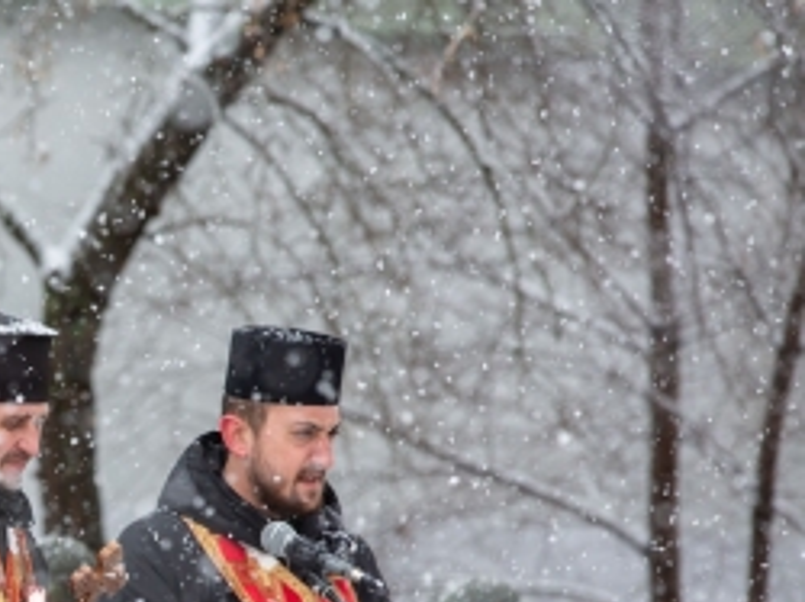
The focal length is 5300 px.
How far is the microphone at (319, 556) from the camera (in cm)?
1075.6
